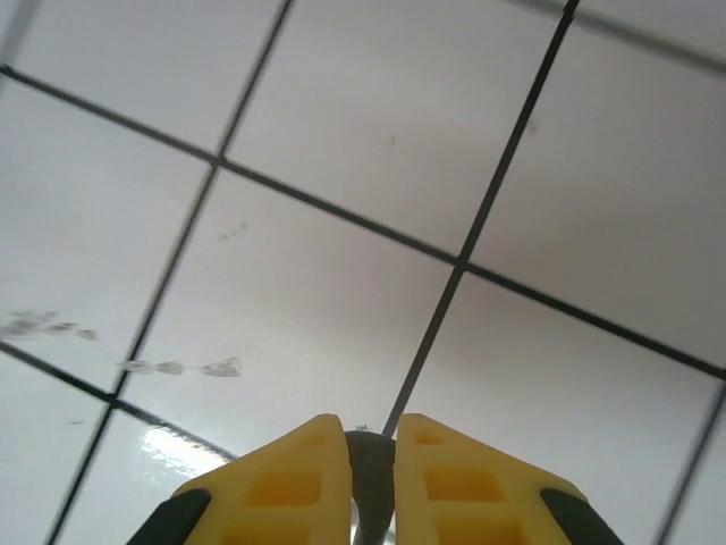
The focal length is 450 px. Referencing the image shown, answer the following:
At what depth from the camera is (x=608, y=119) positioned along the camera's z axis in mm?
160

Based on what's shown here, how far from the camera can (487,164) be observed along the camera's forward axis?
0.535ft

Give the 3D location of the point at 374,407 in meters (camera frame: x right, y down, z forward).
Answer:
(0.004, 0.047, 0.162)

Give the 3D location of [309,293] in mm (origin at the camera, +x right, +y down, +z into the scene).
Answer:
(-20, 6, 166)

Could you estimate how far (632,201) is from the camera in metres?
0.16

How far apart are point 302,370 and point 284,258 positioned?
4.2 centimetres

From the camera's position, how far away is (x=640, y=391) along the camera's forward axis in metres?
0.16

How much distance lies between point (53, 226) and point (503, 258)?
17.4 centimetres

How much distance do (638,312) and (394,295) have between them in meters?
0.09

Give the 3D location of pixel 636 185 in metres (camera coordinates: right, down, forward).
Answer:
(0.098, -0.033, 0.159)

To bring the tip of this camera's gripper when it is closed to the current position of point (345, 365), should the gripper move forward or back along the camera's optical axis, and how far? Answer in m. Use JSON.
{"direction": "forward", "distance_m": 0.071}

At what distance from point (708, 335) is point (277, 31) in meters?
0.19

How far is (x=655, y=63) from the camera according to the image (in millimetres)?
160

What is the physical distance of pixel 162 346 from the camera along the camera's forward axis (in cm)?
16.9

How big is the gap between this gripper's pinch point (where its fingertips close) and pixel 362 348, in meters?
0.07

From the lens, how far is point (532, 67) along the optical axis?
0.16 meters

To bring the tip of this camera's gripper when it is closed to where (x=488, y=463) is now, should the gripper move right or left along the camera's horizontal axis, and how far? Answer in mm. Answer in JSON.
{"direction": "right", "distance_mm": 18}

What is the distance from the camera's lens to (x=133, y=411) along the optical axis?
6.67 inches

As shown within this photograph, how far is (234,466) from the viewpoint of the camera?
71 mm

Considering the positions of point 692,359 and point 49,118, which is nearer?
point 692,359

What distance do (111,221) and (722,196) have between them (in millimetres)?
225

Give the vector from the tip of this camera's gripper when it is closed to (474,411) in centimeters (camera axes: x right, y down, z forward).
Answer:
(3.8, 1.4, 6.7)

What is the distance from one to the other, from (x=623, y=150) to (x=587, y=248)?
0.04 m

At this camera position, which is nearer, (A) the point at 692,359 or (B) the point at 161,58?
(A) the point at 692,359
